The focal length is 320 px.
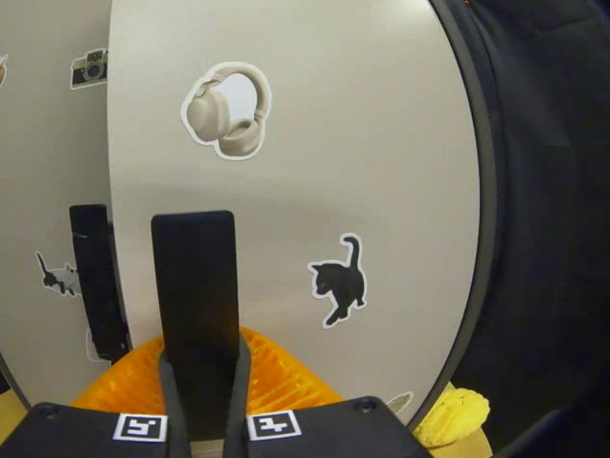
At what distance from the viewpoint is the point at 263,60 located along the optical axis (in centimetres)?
13.5

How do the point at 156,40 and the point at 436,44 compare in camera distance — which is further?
the point at 436,44

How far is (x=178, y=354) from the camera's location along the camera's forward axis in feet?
0.34

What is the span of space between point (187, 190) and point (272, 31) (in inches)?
4.18

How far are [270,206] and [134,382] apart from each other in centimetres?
10.6

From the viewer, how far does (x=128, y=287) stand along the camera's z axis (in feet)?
0.43

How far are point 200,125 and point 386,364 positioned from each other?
0.665 ft

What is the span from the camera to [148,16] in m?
0.11

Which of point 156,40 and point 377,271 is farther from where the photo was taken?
point 377,271

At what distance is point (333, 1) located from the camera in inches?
5.48

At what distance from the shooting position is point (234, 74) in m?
0.13

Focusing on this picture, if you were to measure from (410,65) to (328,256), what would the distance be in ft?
0.45

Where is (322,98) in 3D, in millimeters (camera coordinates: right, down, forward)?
(13, -75, 148)

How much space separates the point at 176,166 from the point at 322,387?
4.82 inches

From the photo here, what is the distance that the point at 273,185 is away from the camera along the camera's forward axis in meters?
0.15

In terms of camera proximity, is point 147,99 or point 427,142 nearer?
point 147,99

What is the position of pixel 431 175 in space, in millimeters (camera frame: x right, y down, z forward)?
(78, -32, 173)

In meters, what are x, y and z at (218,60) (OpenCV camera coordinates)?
(-0.037, -0.094, 0.127)

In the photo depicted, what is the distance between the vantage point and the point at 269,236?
5.95 inches

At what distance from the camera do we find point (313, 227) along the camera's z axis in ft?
0.52

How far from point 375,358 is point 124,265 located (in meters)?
0.17
